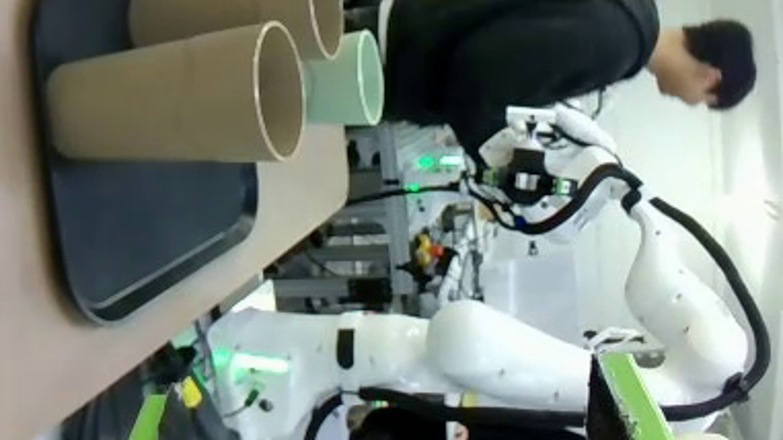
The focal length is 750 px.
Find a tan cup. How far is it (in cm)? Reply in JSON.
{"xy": [210, 97], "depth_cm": 42.6}
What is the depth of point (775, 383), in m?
3.845
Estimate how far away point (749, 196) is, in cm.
452.7
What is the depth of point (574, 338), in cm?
235.3
